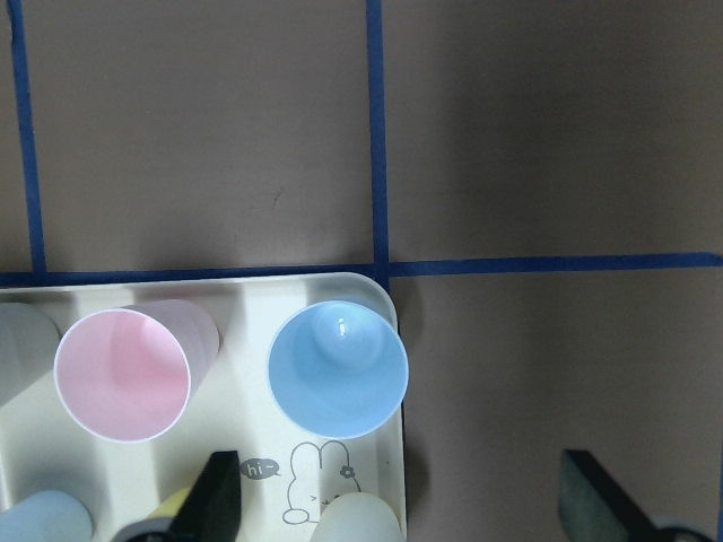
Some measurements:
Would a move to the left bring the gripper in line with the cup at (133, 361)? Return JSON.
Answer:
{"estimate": true}
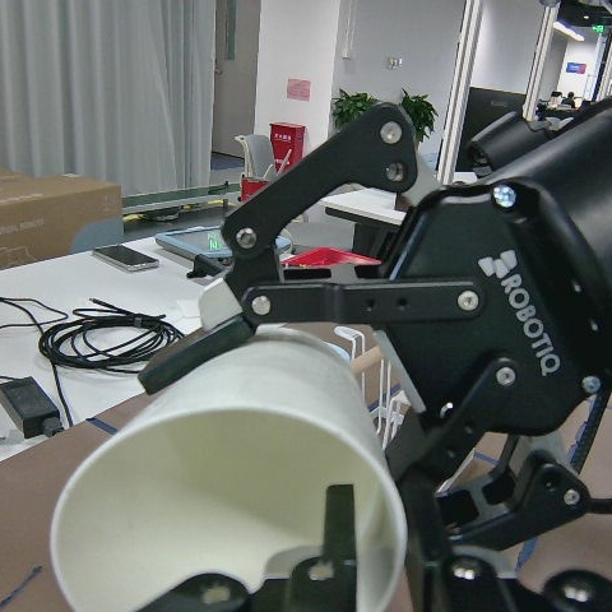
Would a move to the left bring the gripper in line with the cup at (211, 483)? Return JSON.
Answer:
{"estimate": true}
